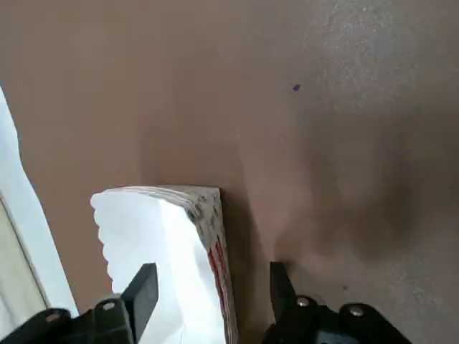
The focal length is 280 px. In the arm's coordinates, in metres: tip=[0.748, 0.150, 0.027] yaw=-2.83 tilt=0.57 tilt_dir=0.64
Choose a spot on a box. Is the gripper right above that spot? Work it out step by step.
Box: pixel (173, 257)
Where the gripper would land: (215, 270)
Gap right in the picture ≈ -0.022 m
Gap up in the picture ≈ 0.007 m
Picture right, in the arm's axes = (cos(yaw), sin(yaw)) = (cos(-2.83), sin(-2.83)) = (-0.952, -0.307)
Picture up, in the arm's axes = (-sin(yaw), cos(yaw)) = (0.307, -0.952)
Move = gap right · picture right + gap up · picture up = -0.022 · (-0.952, -0.307) + 0.007 · (0.307, -0.952) = (0.023, 0.000) m
Target = tip + move = (0.748, 0.150) + (0.023, 0.000) = (0.771, 0.150) m
Distance to move = √(0.023² + 0.000²) = 0.023 m
Lined up (within 0.02 m)? 0.023 ≥ 0.02, so no
